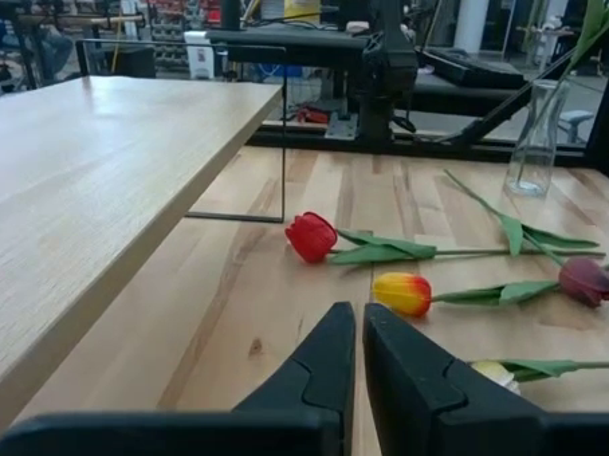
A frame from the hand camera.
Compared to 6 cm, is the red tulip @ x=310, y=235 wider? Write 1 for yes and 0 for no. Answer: 0
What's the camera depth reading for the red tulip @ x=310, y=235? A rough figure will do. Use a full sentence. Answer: The estimated depth of the red tulip @ x=310, y=235 from the camera is 40 cm.
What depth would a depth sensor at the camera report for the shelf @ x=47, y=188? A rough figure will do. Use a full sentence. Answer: The depth at the shelf @ x=47, y=188 is 18 cm.
